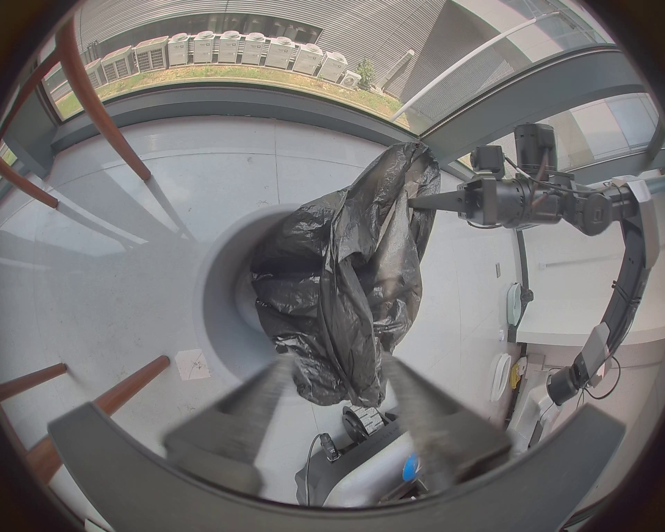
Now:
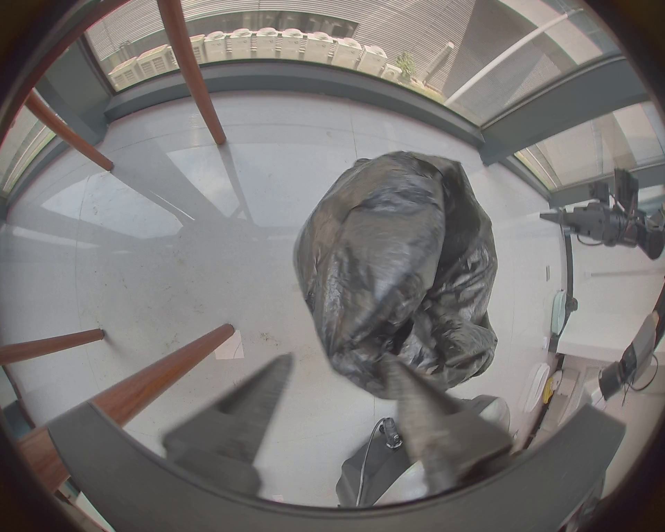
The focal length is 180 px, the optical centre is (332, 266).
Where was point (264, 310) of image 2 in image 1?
[193, 341]
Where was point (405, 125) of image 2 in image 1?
[336, 142]
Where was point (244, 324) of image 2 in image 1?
[178, 355]
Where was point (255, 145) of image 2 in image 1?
[177, 179]
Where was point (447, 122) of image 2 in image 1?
[383, 135]
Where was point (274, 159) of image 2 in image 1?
[195, 192]
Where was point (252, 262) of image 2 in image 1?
[178, 297]
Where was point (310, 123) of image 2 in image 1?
[233, 150]
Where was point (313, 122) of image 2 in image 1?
[236, 147]
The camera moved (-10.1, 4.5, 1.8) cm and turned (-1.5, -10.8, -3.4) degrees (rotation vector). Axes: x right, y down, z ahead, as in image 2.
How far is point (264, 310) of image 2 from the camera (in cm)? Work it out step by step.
In image 1: (193, 341)
Lens distortion: too large to triangulate
Estimated depth ~ 33.4 cm
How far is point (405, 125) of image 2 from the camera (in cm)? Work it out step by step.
In image 1: (336, 142)
Lens distortion: too large to triangulate
Estimated depth ~ 45.0 cm
